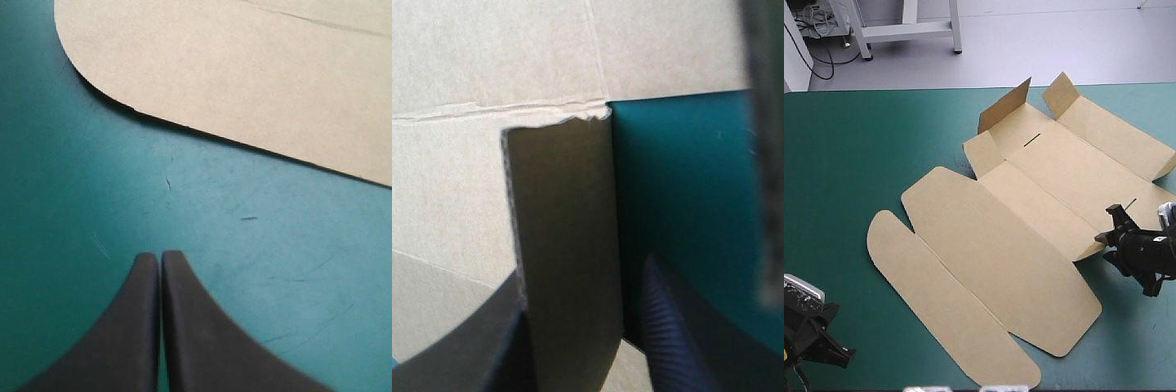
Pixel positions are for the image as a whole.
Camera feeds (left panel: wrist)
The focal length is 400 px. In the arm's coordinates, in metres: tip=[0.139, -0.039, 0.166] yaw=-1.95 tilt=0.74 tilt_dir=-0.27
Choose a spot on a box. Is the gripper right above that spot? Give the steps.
Box: pixel (264, 73)
Going straight down, the gripper lands at: (179, 304)
Error right in the image ≈ 0.060 m
Error up in the image ≈ 0.138 m
Image right, in the arm's axes = (cos(yaw), sin(yaw)) = (cos(-1.95), sin(-1.95)) = (-0.370, -0.929)
Image up, in the arm's axes = (-sin(yaw), cos(yaw)) = (0.929, -0.370)
Move = error right · image right + error up · image up = 0.060 · (-0.370, -0.929) + 0.138 · (0.929, -0.370) = (0.106, -0.107) m
New position = tip + move = (0.139, -0.039) + (0.106, -0.107) = (0.245, -0.146) m
Distance to move = √(0.106² + (-0.107)²) = 0.151 m
Lined up (within 0.02 m)? 0.151 ≥ 0.02, so no
